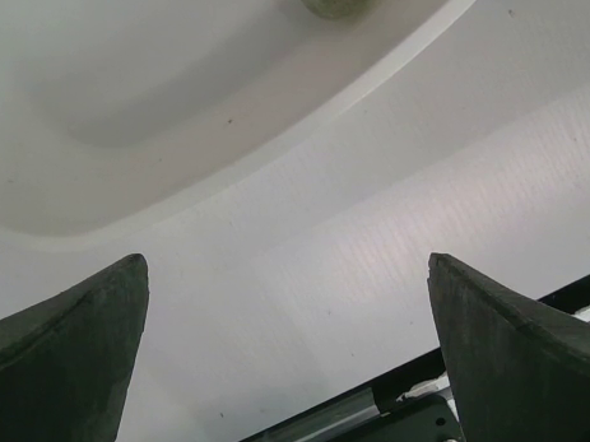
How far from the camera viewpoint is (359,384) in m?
0.330

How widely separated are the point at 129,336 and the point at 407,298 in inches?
8.33

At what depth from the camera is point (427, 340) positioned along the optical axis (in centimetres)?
32.0

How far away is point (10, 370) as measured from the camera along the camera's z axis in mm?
78

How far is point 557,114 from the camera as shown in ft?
0.901

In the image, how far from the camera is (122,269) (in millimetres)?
130

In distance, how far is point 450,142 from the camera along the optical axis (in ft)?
0.916

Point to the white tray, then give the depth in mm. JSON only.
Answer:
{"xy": [74, 51], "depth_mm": 262}

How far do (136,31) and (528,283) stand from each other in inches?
10.71

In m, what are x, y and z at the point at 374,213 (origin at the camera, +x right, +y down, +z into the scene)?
(0.046, -0.005, 0.292)

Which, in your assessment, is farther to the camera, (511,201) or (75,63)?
(511,201)

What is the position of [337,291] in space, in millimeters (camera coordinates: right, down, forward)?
(26, 43, 308)

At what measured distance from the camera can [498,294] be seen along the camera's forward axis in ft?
0.350

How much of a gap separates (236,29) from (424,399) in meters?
0.262

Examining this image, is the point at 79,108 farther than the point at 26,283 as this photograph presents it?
No

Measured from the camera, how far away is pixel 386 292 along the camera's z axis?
309 millimetres

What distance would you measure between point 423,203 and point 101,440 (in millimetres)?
222
